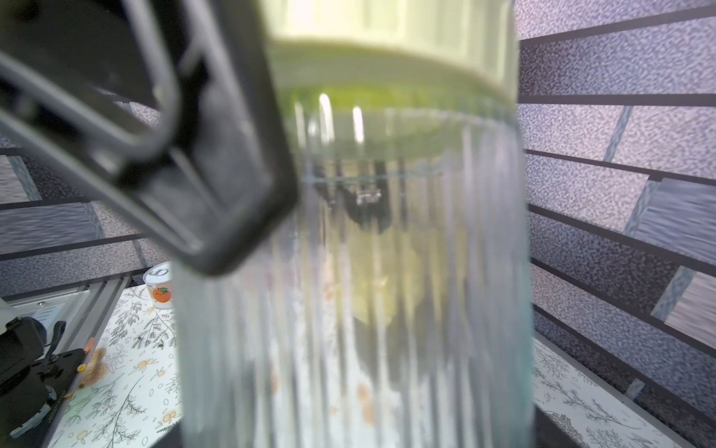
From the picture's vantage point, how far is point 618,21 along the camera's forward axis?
346 millimetres

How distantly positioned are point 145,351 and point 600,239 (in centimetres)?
77.3

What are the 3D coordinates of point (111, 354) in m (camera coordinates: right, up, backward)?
(-0.419, -0.201, -0.419)

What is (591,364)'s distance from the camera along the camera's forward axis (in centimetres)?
43.6

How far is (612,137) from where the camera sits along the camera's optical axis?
371 mm

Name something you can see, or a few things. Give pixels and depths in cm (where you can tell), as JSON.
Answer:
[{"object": "ribbed jar", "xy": [386, 290]}, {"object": "tin", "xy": [157, 288], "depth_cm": 48.7}]

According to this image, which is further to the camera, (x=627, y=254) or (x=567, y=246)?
(x=567, y=246)

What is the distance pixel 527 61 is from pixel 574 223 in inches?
11.05

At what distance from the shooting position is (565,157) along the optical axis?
427 millimetres

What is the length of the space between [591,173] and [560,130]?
0.082 meters

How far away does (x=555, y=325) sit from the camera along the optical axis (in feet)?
1.570

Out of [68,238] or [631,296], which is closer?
[631,296]

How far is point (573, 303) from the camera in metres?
0.447

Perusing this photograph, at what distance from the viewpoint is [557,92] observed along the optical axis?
1.374 feet

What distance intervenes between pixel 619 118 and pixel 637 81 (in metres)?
0.045

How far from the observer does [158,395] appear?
1.191ft

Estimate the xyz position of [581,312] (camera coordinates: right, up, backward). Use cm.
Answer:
(38.6, -14.1, -43.8)
